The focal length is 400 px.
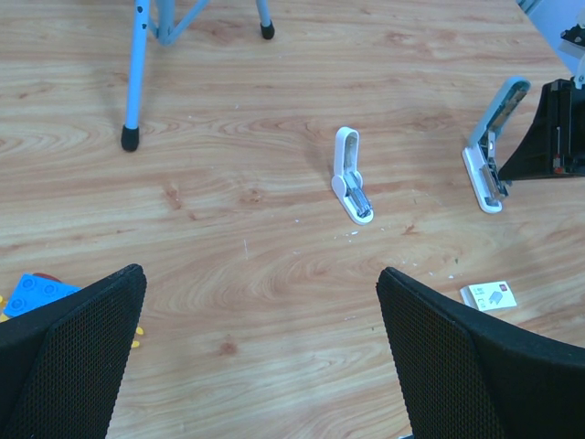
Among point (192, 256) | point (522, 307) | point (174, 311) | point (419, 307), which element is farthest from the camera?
point (522, 307)

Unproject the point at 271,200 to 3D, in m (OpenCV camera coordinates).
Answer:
(-0.026, -0.021, 0.453)

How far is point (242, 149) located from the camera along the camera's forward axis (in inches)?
18.76

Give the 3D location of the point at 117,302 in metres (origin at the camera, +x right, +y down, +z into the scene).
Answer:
(-0.054, 0.026, 0.118)

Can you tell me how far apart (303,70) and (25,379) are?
0.565m

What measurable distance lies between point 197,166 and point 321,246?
0.167 metres

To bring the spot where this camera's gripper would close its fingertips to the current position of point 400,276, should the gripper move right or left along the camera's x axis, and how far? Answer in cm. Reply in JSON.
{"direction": "right", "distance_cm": 4.8}

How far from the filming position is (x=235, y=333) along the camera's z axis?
371mm

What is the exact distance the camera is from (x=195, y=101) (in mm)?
491

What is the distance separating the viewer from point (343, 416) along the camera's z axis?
0.365 m

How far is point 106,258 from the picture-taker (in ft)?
1.204

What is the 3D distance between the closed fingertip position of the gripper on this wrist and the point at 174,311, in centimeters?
24.6

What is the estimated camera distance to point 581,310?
0.511 meters

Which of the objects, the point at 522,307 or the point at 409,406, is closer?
the point at 409,406

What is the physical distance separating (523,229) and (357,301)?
0.280 meters

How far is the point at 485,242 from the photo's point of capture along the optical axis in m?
0.519

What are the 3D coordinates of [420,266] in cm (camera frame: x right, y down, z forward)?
(14.7, 5.5, 47.1)

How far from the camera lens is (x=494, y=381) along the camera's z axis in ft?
0.254

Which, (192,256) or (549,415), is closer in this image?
(549,415)

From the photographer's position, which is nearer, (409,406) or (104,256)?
(409,406)

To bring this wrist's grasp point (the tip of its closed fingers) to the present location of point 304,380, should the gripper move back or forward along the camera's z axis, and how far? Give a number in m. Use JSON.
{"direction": "forward", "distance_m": 0.221}

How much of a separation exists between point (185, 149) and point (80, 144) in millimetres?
113

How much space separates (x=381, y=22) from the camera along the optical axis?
0.694 metres

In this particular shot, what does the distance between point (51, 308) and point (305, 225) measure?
0.366 m

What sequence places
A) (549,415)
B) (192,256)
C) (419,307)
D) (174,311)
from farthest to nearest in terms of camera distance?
(192,256), (174,311), (419,307), (549,415)

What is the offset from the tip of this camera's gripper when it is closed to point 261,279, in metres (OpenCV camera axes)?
(-0.020, 0.041, 0.256)

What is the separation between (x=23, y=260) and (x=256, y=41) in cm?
42.7
